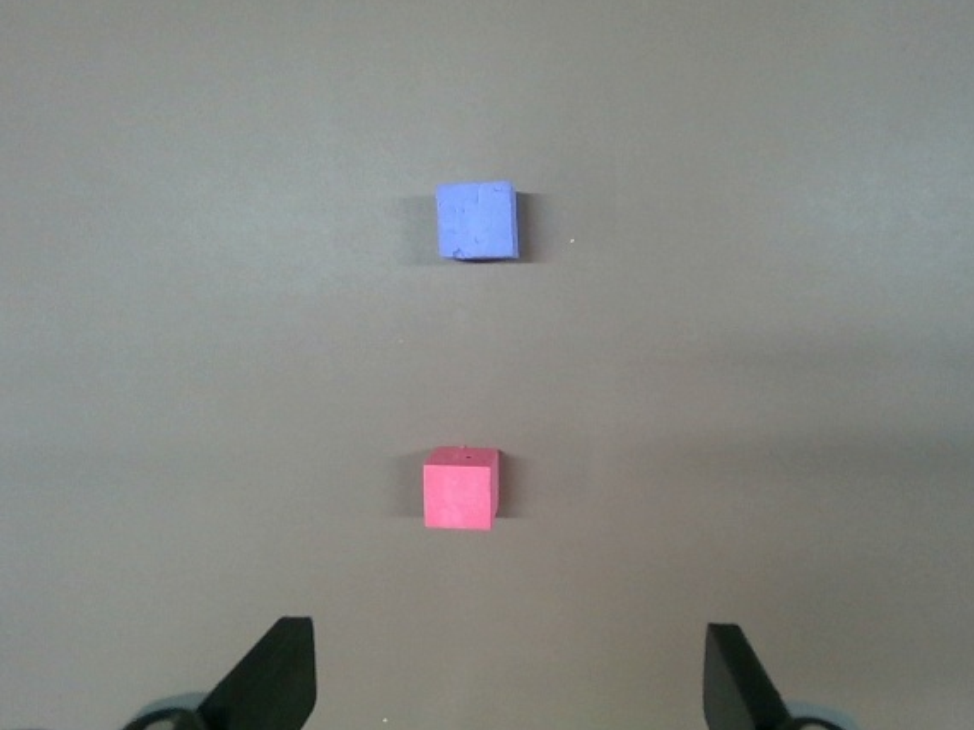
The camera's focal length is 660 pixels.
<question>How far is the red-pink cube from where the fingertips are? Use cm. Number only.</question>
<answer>42.7</answer>
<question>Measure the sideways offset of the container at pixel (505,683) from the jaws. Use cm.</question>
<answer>Not visible.</answer>
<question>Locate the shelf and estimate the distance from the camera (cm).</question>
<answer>No shelf visible.</answer>
